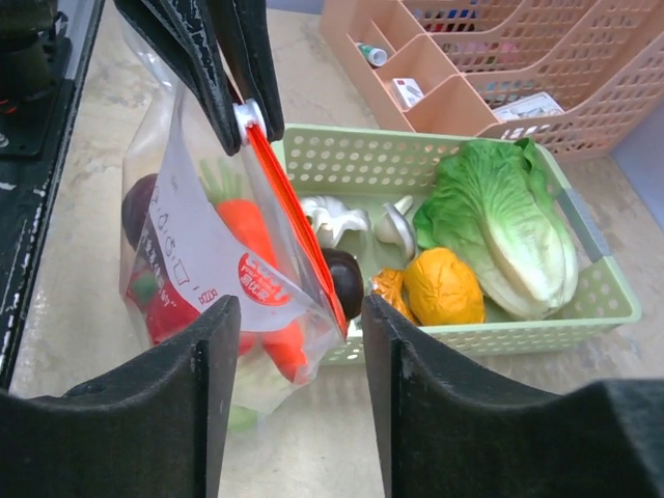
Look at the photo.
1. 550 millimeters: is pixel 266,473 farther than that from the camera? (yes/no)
No.
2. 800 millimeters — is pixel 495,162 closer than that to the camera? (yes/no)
Yes.
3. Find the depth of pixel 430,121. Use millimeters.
558
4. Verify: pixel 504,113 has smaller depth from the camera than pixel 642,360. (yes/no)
No.
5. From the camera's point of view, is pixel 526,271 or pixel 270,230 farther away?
pixel 526,271
